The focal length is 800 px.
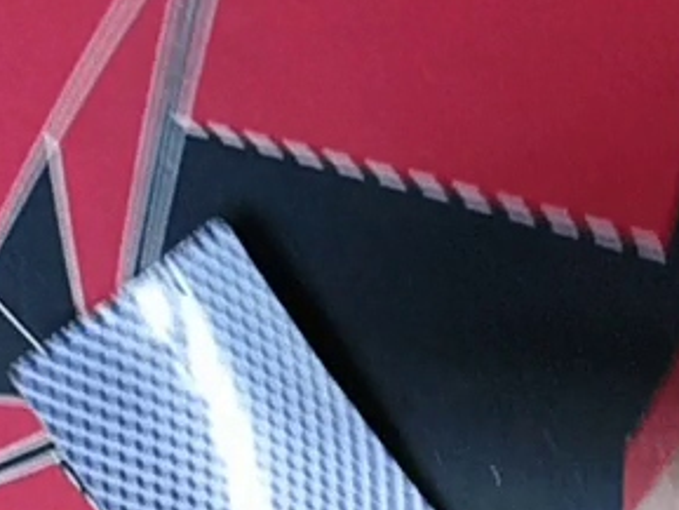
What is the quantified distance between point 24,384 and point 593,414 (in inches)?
4.63

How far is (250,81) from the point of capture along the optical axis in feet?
0.45

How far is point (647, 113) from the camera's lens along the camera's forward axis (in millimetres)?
119

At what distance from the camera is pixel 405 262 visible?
0.14 metres

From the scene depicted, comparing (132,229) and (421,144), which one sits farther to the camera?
(132,229)

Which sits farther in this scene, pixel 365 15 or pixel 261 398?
pixel 261 398

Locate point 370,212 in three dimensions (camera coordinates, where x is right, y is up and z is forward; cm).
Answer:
(0.5, 0.7, 13.8)

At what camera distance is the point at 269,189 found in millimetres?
142

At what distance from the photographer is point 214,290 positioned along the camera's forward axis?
0.485 ft

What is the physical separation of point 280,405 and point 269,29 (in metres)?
0.07

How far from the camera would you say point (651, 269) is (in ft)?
0.41

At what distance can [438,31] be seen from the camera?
126 millimetres

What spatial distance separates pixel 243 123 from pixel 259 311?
34mm

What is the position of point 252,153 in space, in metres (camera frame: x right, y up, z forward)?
(-0.016, 0.018, 0.142)

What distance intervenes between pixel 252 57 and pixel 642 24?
0.219 feet

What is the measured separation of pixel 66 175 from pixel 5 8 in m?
0.04

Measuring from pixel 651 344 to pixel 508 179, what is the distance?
0.122ft

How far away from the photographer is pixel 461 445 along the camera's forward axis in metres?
0.14

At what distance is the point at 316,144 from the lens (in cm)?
13.7

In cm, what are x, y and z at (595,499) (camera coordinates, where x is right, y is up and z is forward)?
(4.7, -4.5, 13.8)
